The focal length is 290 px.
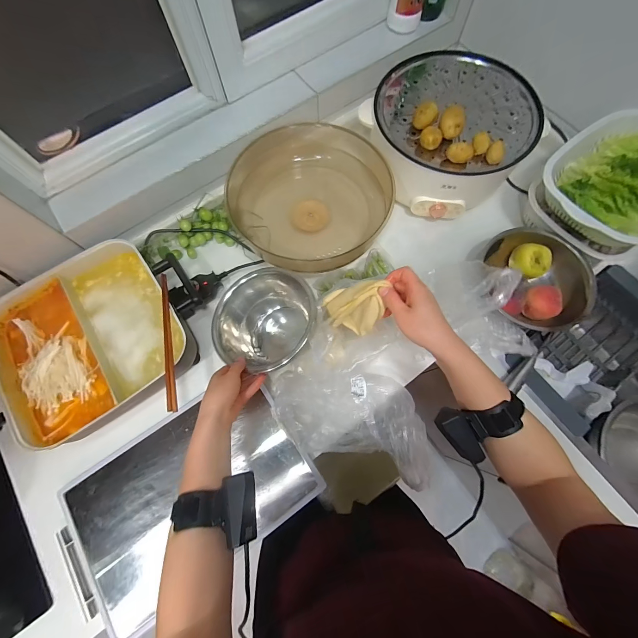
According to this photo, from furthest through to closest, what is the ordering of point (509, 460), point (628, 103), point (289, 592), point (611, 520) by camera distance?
point (628, 103)
point (289, 592)
point (509, 460)
point (611, 520)

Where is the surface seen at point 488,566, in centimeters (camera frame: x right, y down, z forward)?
(65.9, 96.2, 111.3)

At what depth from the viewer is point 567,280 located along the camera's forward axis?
589mm

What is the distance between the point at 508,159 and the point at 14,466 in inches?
44.61

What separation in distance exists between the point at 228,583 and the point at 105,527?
0.338 m

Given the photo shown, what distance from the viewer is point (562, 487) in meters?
0.307

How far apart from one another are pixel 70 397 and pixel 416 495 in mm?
1158

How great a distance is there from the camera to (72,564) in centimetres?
48.1

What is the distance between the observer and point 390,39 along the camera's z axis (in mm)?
716

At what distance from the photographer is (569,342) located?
683 mm

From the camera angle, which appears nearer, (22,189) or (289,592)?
(289,592)

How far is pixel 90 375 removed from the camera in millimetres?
510

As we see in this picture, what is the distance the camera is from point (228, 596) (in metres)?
0.304

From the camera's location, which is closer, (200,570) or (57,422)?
(200,570)

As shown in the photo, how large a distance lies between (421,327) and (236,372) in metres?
0.280

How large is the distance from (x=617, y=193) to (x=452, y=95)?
37.9 cm

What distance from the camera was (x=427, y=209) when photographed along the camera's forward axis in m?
0.659

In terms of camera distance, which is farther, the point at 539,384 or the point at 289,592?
the point at 539,384

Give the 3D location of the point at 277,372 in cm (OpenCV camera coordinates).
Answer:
(-8.5, 11.0, 59.1)

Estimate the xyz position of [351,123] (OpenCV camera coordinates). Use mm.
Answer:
(79, -479, 701)

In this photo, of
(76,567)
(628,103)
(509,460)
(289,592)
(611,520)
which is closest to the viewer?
(611,520)

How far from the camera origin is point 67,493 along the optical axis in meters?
0.517

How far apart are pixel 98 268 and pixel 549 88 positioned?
1.103m
